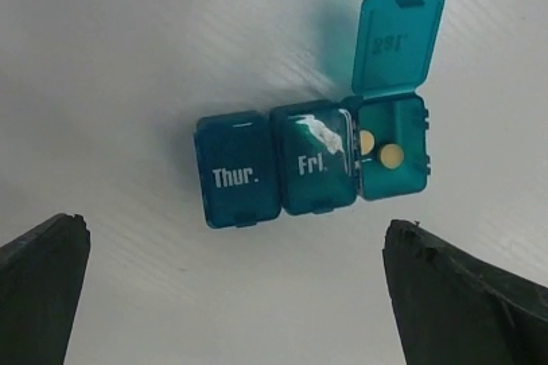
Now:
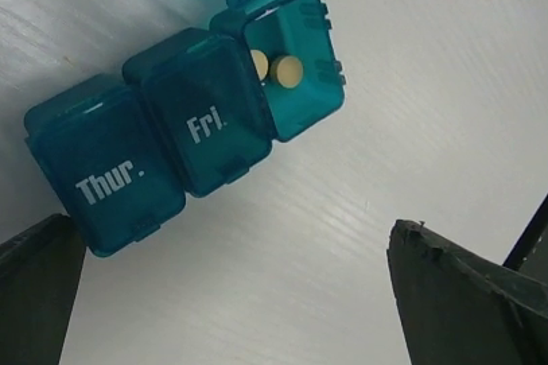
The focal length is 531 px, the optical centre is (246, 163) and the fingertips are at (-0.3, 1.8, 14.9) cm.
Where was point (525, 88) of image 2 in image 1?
out of view
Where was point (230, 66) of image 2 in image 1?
[341, 130]
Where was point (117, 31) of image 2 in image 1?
[277, 90]
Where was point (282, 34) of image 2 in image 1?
[395, 128]
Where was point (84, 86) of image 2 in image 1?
[241, 113]
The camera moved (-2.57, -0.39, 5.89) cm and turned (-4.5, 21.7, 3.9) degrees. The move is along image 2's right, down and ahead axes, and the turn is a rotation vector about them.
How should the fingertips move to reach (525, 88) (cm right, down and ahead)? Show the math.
Match in image 1: out of view, so can't triangulate
Depth: about 24.8 cm
Right of the camera: about 13.2 cm
Down from the camera: about -3.5 cm
Offset = (right, down, depth) - fingertips = (13.2, -3.5, 24.8) - (-0.3, 1.8, 14.9) = (13.5, -5.3, 9.9) cm
Would the fingertips close on that exact spot? no
